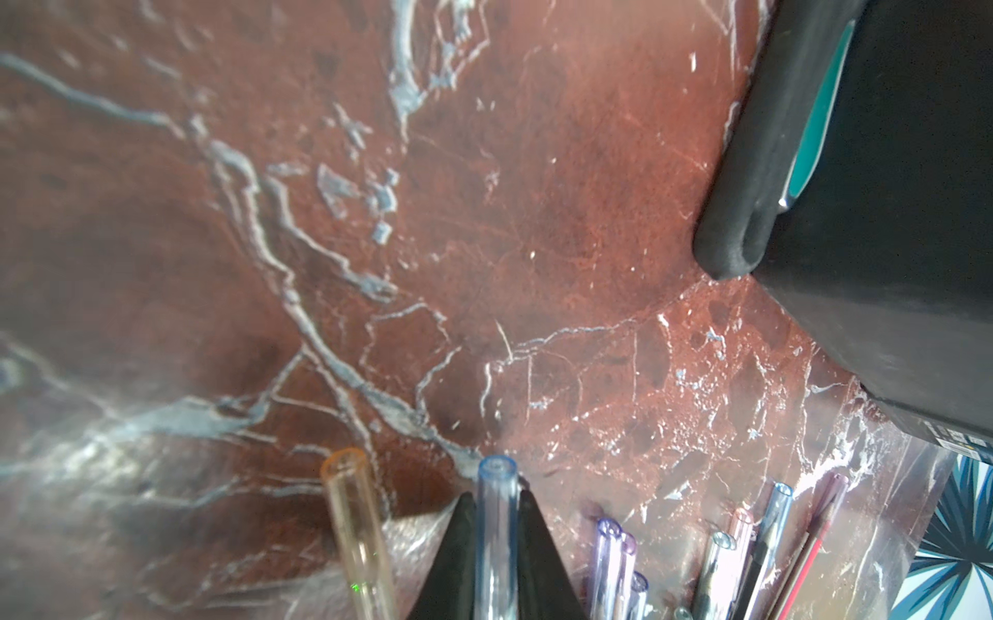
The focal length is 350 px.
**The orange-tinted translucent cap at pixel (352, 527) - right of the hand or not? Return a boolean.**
false

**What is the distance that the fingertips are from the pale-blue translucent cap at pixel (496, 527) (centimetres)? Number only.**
0.5

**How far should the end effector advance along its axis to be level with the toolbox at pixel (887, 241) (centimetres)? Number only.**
4.6

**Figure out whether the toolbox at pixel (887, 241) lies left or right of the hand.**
right

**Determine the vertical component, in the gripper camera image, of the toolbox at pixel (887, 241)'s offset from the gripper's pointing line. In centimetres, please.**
5.6 up

